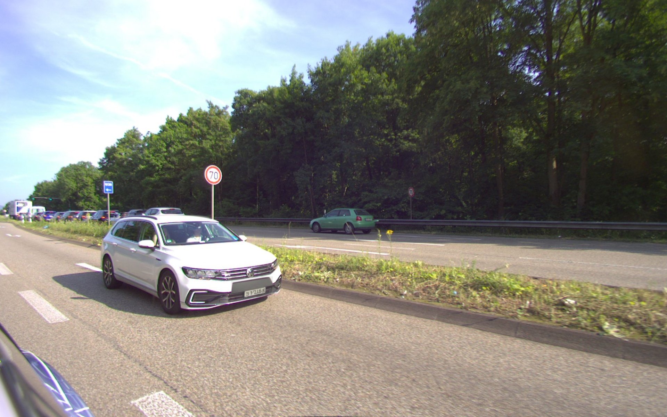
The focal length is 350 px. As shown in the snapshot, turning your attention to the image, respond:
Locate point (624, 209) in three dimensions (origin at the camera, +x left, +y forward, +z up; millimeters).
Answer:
(-14525, 17009, -87)

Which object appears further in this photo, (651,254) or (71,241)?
(71,241)

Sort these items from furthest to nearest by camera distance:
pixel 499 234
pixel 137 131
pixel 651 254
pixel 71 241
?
pixel 137 131 > pixel 71 241 > pixel 499 234 > pixel 651 254

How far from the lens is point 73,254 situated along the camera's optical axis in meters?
13.5

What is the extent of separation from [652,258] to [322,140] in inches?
887

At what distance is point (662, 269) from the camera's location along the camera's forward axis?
6.74m

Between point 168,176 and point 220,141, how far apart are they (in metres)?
12.9

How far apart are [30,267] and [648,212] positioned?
2471cm

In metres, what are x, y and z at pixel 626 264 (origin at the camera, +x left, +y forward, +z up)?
(-6.48, 7.52, -1.21)

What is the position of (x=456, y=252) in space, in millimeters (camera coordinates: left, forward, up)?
(-3718, 10067, -1266)

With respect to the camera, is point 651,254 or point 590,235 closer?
point 651,254

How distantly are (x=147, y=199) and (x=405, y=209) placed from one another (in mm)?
47636

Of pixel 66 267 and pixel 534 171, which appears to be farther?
pixel 534 171

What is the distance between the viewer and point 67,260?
37.9 feet

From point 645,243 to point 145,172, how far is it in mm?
54469

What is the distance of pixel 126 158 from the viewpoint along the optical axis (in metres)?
60.4

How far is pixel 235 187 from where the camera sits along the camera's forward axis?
49.4 metres

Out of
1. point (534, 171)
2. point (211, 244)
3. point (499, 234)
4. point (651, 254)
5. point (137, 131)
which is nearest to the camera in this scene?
point (211, 244)

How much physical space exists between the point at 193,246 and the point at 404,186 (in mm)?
21151

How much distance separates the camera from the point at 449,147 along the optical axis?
23017mm

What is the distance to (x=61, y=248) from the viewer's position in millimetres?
15927

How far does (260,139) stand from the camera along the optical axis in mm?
34694

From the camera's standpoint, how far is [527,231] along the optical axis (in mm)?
18601
